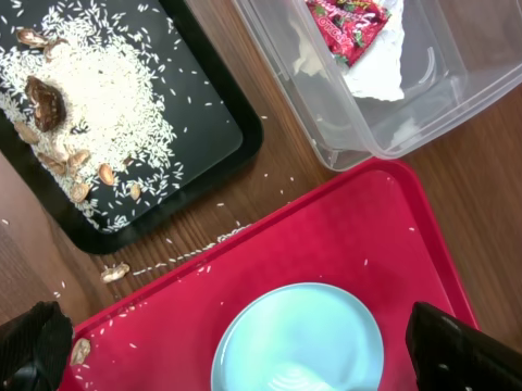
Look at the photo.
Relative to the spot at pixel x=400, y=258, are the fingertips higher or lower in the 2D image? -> Lower.
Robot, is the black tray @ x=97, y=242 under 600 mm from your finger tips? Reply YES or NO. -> YES.
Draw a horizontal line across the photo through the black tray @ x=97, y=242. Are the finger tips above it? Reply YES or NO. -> NO.
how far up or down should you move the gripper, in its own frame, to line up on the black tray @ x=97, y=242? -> Down by 109 mm.
